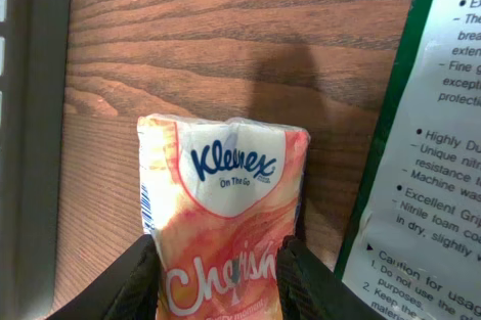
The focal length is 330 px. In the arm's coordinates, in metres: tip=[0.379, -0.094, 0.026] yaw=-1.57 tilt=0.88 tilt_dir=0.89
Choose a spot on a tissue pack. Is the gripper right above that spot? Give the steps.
Tissue pack: at (227, 207)
Spot straight below the gripper: (210, 254)
Offset right in the picture: about 0.011 m
Offset up in the picture: about 0.015 m
Picture right, in the arm's axes = (cos(yaw), sin(yaw)) = (cos(-1.57), sin(-1.57)) = (0.001, -1.000)
Picture up, in the arm's axes = (-sin(yaw), cos(yaw)) = (1.000, 0.001)
Move = offset right * picture right + offset up * picture up = 0.011 * (0.001, -1.000) + 0.015 * (1.000, 0.001) = (0.015, -0.011) m
New position = tip + move = (0.379, -0.094) + (0.015, -0.011) = (0.394, -0.105) m
Distance to move = sqrt(0.015^2 + (-0.011)^2) = 0.019 m
Lined up (within 0.02 m)? 0.019 < 0.02, so yes
